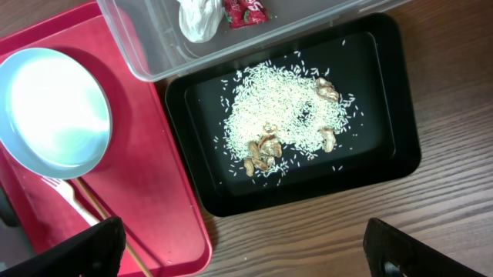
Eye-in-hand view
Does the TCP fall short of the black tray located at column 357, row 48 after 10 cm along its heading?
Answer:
Yes.
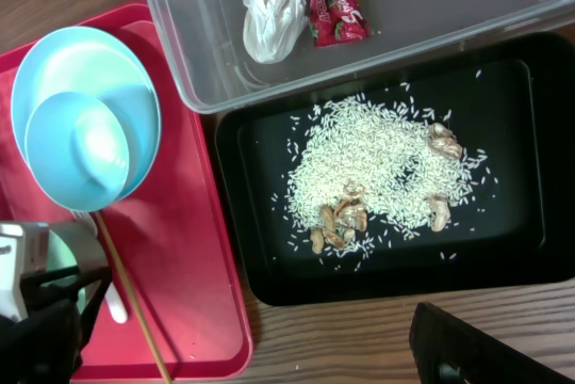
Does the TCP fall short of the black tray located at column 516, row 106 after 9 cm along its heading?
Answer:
Yes.
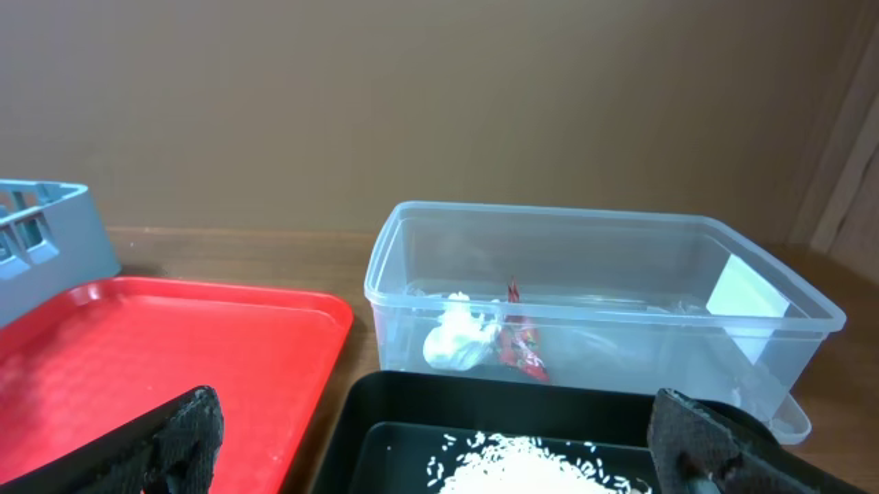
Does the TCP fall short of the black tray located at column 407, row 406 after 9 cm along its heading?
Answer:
Yes.
